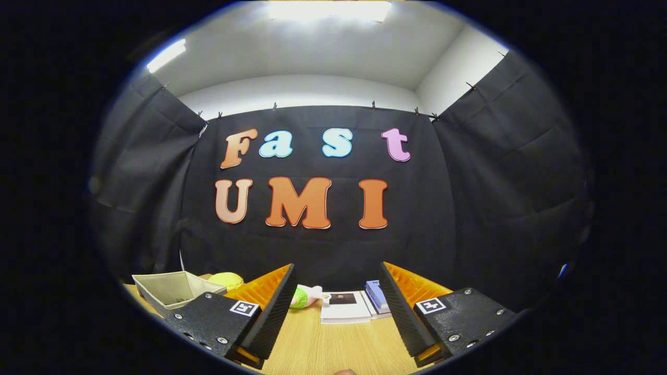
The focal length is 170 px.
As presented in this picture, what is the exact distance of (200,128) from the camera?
1053 millimetres

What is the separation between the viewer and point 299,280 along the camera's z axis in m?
0.79

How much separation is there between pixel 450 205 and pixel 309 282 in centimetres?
95.6

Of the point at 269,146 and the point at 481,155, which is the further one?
the point at 269,146

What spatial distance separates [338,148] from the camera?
3.349 ft

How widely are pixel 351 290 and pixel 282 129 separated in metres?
1.24

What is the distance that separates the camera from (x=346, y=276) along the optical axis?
2.637ft

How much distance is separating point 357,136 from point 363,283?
1.01m

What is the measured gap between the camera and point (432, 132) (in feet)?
3.35

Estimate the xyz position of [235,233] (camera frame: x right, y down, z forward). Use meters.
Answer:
(-0.613, 0.268, 0.862)

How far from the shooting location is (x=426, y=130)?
1.04 m

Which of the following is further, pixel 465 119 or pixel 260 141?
pixel 260 141

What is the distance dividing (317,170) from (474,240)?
3.391 feet

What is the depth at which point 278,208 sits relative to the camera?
35.57 inches

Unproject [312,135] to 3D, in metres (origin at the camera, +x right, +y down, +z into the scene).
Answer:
(-0.166, -0.445, 1.053)

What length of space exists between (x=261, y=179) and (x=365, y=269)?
2.735ft

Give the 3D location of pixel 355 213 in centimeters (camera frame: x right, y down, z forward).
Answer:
(9.0, 11.7, 90.9)

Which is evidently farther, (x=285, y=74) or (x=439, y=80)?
(x=285, y=74)

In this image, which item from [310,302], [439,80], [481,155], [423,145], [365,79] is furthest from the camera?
[365,79]

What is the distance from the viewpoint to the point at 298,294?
1.581 ft

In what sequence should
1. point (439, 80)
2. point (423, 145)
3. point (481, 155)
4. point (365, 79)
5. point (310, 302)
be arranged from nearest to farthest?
point (310, 302), point (481, 155), point (423, 145), point (439, 80), point (365, 79)

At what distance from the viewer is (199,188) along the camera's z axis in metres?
0.92

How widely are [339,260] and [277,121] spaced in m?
1.16
